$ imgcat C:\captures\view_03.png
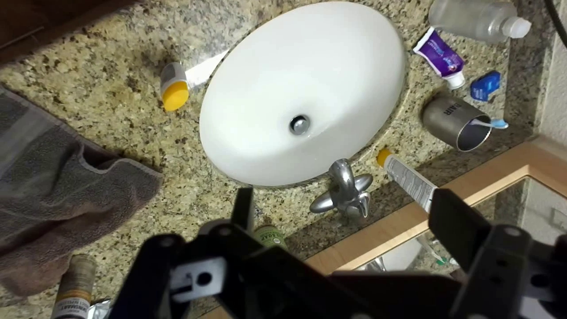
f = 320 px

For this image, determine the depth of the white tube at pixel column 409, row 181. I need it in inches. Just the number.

24.9

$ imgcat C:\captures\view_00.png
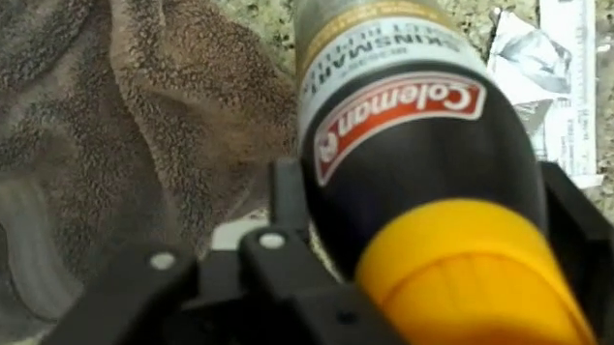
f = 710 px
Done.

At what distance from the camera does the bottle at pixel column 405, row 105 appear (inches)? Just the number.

5.7

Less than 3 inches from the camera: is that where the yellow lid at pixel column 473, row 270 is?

no

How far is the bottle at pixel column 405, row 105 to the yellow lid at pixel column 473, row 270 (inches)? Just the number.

1.7

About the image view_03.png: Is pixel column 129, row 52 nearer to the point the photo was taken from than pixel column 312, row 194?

yes

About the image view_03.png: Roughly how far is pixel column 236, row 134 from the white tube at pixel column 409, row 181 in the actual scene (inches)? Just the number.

13.6

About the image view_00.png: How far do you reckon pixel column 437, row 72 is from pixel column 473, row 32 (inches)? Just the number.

12.4

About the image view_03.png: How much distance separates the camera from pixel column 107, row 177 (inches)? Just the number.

19.8

